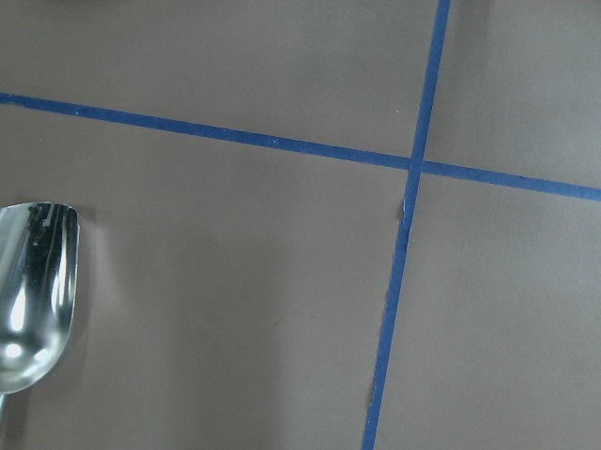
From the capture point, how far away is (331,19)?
1.189 ft

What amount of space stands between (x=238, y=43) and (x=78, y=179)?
17.8 cm

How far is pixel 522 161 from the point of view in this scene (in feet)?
1.174

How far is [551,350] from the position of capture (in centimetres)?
35.6

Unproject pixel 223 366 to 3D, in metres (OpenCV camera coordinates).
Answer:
(-0.066, 0.120, 0.364)

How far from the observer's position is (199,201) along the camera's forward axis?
0.365m

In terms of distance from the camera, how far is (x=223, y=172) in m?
0.365

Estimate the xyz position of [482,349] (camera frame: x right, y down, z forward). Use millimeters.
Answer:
(149, 104, 358)

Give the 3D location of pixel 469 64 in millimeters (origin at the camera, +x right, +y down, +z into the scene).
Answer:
(138, -132, 359)

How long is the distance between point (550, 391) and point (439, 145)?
0.222 meters

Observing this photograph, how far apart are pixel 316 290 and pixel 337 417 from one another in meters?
0.107

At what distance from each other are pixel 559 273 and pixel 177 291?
0.316 meters

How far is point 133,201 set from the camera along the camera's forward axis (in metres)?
0.367

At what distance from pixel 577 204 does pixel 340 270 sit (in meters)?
0.202

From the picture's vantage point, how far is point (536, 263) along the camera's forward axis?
0.357 metres

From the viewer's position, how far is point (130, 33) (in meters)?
0.367

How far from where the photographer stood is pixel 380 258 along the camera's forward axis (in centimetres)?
36.1

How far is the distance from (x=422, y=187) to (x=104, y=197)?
267 millimetres
